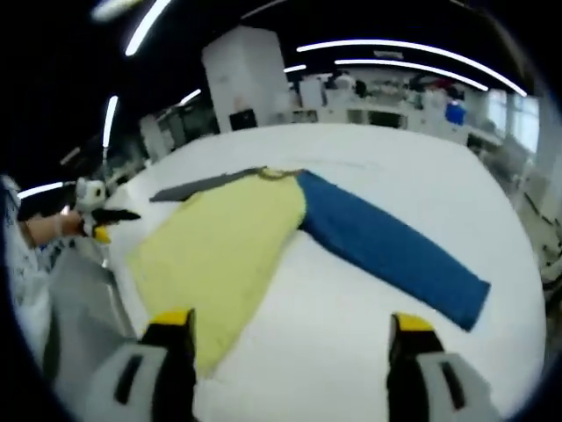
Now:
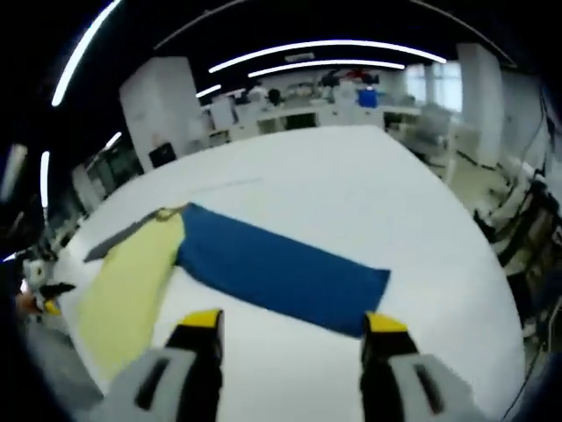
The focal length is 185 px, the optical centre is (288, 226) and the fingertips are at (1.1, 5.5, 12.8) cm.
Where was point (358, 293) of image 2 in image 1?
[466, 296]
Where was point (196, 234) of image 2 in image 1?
[321, 202]
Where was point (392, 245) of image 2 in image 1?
[489, 264]
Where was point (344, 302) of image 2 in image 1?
[460, 300]
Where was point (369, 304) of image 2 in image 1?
[474, 306]
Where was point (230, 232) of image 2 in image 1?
[357, 210]
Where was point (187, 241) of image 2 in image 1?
[313, 207]
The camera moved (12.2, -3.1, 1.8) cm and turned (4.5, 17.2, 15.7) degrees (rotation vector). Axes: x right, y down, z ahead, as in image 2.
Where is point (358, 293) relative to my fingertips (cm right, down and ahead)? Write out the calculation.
Match in image 1: (466, 296)
Lens distortion: too large to triangulate
Depth: about 18.1 cm
Right of the camera: about 7.6 cm
Down from the camera: about 7.3 cm
Offset = (right, down, depth) - fingertips = (7.6, 7.3, 18.1) - (1.1, 5.5, 12.8) = (6.5, 1.8, 5.3) cm
Is that point where the fingertips would close? no
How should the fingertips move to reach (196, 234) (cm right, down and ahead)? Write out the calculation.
Match in image 1: (321, 202)
Lens distortion: too large to triangulate
Depth: about 31.7 cm
Right of the camera: about -17.5 cm
Down from the camera: about 1.5 cm
Offset = (right, down, depth) - fingertips = (-17.5, 1.5, 31.7) - (1.1, 5.5, 12.8) = (-18.6, -4.0, 18.9) cm
Is that point where the fingertips would close? no
